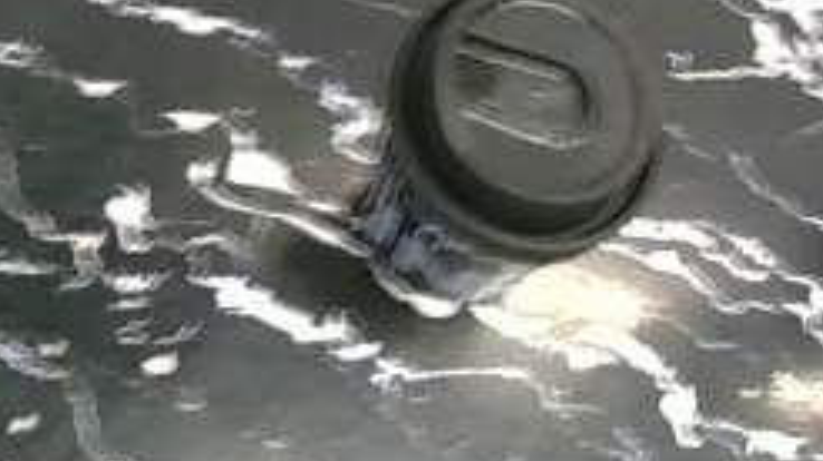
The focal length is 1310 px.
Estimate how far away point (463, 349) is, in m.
0.468
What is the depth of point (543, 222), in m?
0.374
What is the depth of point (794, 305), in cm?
50.6
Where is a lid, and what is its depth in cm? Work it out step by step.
Position in the image: (523, 98)
Edges: (417, 150), (638, 72)
Span in the image = sqrt((638 - 417)^2 + (150 - 72)^2) = 234 px
Physical span ≈ 7.1 cm
Depth = focal length * physical span / span in the image = 1310 * 7.1 / 234 = 39.7 cm
